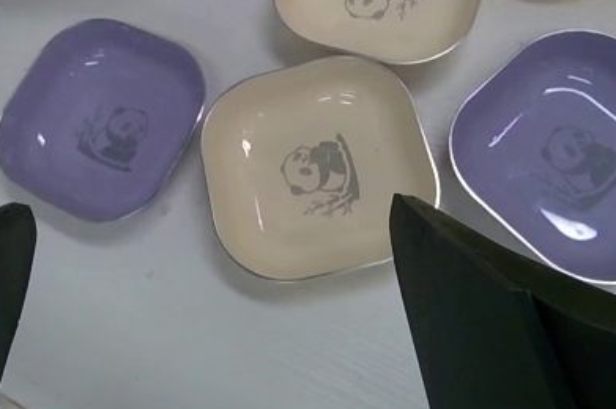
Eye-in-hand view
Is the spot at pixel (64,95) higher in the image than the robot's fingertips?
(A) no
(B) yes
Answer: B
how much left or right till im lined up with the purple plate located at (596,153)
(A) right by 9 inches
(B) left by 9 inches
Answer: A
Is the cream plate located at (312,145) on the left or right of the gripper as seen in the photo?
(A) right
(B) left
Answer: A
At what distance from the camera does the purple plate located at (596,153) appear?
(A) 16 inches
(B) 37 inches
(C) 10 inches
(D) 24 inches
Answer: A
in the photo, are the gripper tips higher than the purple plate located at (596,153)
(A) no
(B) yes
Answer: A
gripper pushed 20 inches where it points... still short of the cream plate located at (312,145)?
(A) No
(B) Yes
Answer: A
